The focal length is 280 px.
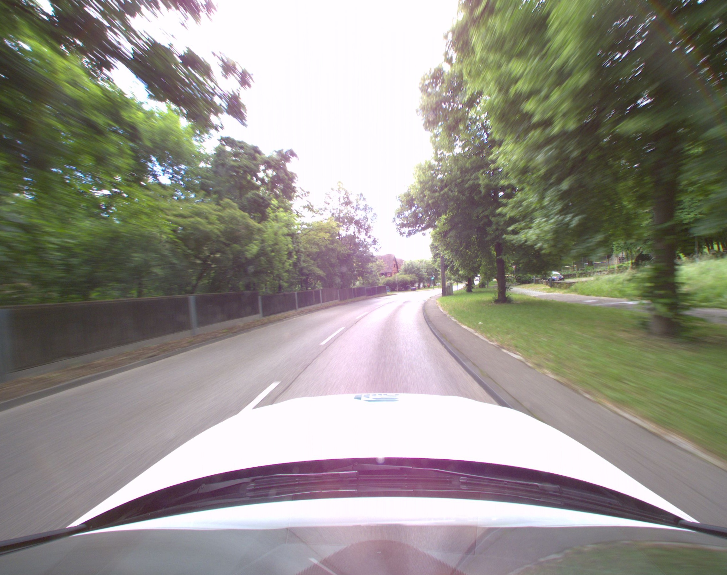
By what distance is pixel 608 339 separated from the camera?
548cm

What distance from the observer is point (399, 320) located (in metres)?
12.2

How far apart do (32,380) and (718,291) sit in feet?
62.7

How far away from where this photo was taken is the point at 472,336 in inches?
292

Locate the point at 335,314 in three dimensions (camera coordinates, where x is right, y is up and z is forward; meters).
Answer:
(-1.52, -1.48, 15.80)

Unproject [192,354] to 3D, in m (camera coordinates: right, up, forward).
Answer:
(-3.99, -1.55, 6.71)

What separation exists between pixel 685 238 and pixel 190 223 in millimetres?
12515

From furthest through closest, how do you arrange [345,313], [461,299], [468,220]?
[461,299] → [345,313] → [468,220]

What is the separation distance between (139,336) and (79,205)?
3.39 meters

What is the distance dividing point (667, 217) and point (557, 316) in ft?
14.5

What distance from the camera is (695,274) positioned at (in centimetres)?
1270

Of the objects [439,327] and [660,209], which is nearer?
[660,209]

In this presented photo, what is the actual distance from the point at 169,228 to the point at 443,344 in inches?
325

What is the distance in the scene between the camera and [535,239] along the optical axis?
7.24 m

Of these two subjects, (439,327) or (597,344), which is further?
(439,327)

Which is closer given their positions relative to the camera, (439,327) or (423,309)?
(439,327)

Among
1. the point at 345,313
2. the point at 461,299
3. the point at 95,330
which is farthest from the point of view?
the point at 461,299

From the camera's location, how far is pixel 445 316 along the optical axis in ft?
39.9

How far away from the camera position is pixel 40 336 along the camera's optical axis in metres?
4.78

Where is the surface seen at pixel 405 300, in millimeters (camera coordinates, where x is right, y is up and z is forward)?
(3997, -1223, 26132)

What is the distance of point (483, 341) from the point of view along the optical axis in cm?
667

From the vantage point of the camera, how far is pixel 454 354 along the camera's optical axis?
5915 mm

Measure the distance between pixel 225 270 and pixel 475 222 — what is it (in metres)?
11.3
